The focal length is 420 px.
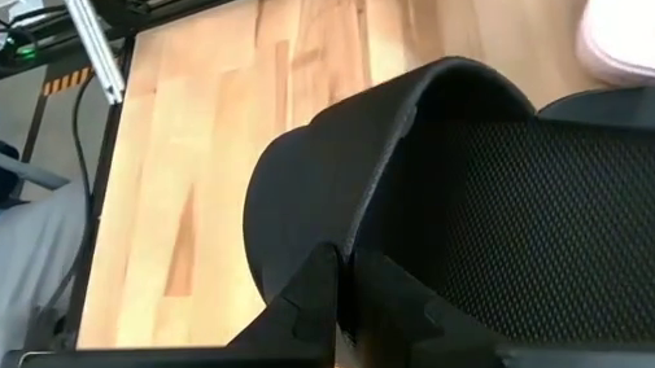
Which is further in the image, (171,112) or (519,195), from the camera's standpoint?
(171,112)

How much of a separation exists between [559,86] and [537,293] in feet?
0.841

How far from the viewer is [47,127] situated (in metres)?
1.939

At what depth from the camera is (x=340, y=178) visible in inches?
4.73

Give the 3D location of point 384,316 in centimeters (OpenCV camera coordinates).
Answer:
(1.0, 2.3, 7.2)

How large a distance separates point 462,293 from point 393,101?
0.232 feet

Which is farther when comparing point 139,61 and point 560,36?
point 139,61

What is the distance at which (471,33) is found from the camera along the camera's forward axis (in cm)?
38.3

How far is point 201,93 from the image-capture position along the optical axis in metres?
0.474

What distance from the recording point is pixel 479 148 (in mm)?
154

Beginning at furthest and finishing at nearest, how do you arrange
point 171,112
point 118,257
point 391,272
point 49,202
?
point 49,202
point 171,112
point 118,257
point 391,272

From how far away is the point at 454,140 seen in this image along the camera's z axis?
15.7 centimetres

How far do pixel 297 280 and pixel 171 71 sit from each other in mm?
488

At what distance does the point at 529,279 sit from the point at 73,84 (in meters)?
2.333

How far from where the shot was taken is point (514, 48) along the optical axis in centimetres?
36.4

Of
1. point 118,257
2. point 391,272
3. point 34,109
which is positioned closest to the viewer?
point 391,272

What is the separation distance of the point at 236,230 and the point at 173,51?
26.8 cm

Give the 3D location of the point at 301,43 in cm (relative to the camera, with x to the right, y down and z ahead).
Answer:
(-2.8, -15.0, 44.9)

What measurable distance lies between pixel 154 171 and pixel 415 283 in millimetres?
429

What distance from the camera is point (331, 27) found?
1.449 feet

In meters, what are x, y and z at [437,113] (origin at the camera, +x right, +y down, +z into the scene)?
(0.041, -0.026, 0.158)

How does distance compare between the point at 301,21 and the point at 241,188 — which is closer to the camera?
the point at 241,188

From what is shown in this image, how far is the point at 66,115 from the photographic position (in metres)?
1.919
